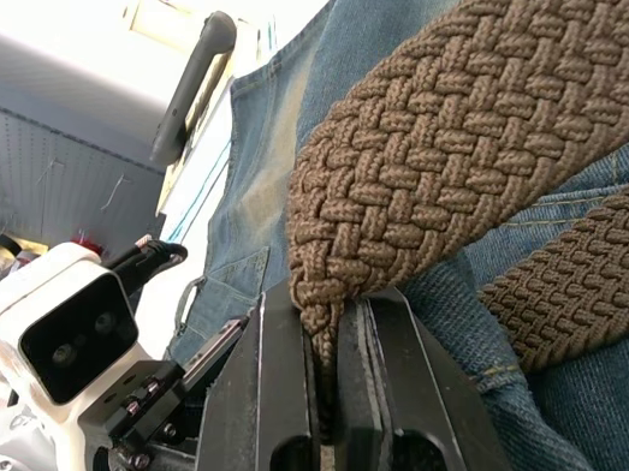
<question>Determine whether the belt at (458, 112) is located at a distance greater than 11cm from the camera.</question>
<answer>No.</answer>
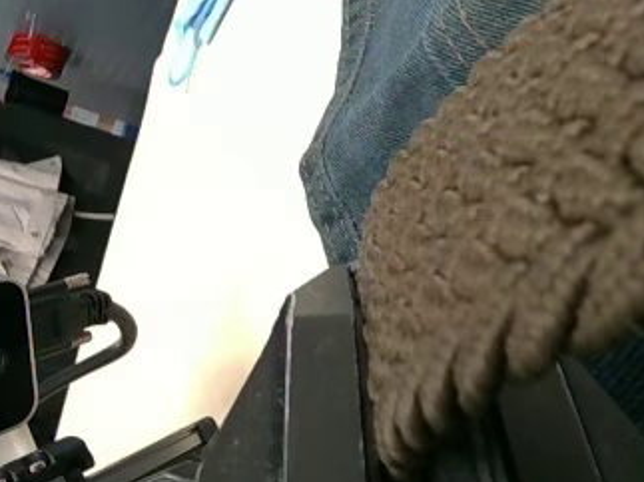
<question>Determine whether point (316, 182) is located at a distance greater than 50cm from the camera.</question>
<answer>No.</answer>
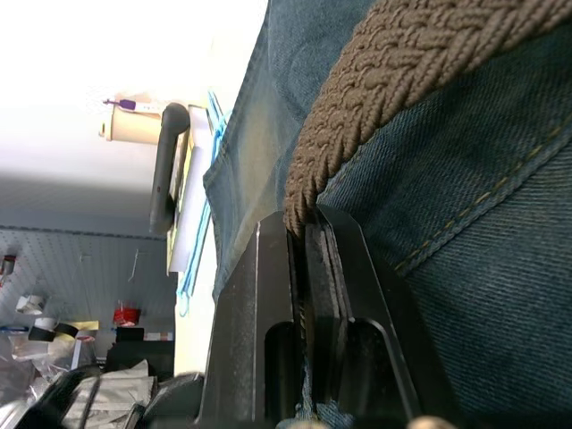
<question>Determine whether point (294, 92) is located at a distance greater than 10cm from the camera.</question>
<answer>Yes.</answer>
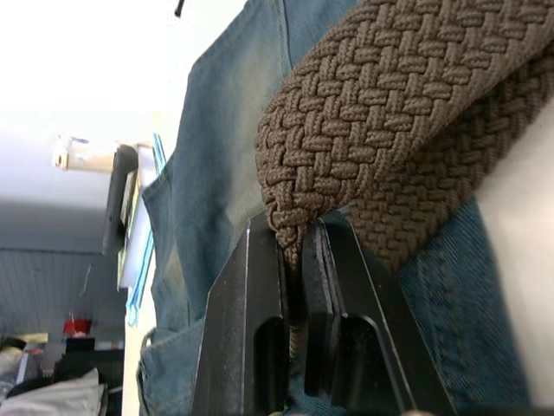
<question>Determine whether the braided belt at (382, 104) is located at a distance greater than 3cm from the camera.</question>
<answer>Yes.</answer>
